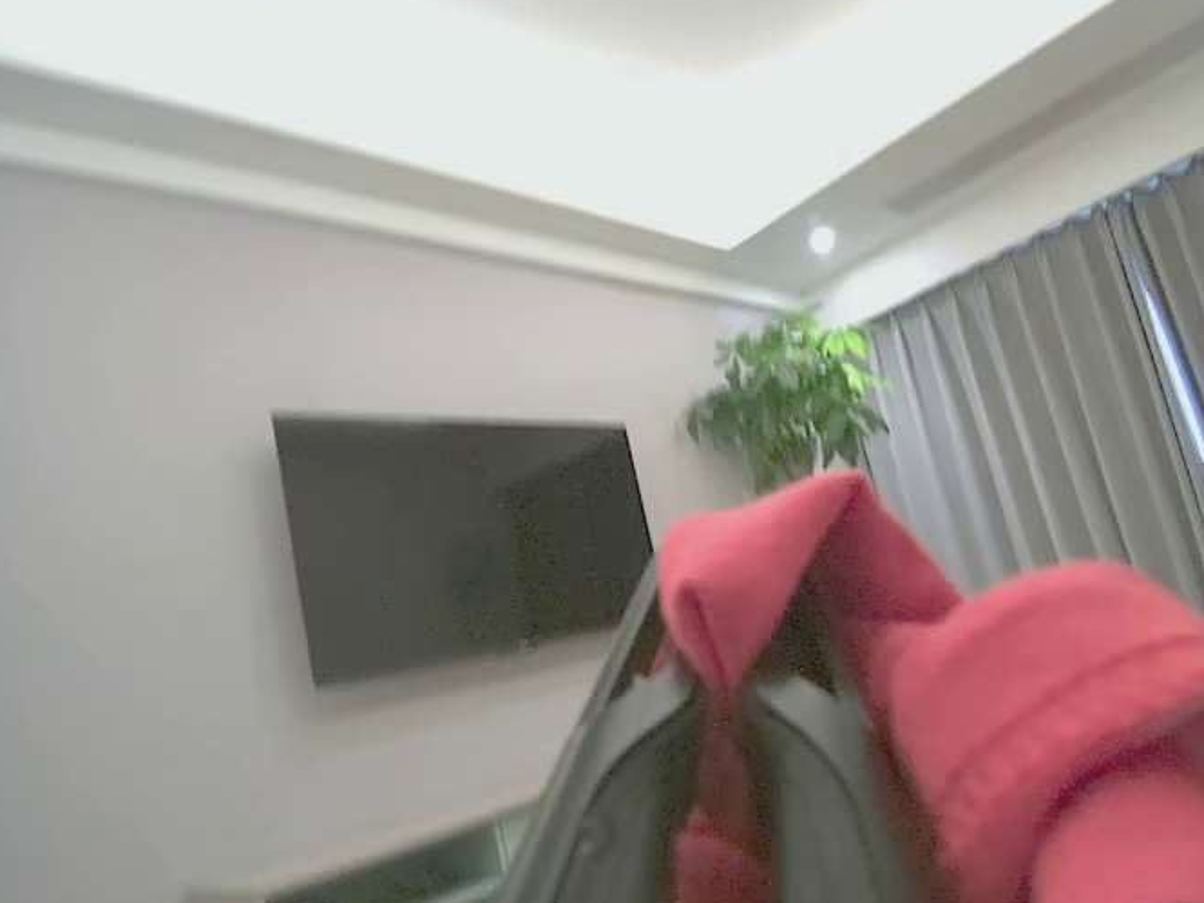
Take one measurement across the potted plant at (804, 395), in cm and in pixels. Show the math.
Actual size ~ 75.6 cm
Edges: (688, 430), (872, 375)
Apparent size = sqrt((872 - 688)**2 + (430 - 375)**2) = 192 px
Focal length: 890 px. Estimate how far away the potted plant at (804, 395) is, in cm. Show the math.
Distance from the camera = focal length * actual size / apparent size = 890 * 75.6 / 192 = 350.4 cm
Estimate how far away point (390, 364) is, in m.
2.681
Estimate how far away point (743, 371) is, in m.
3.489
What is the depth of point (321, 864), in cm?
187.6
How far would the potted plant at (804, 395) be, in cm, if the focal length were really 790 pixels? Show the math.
Distance from the camera = focal length * actual size / apparent size = 790 * 75.6 / 192 = 311.1 cm
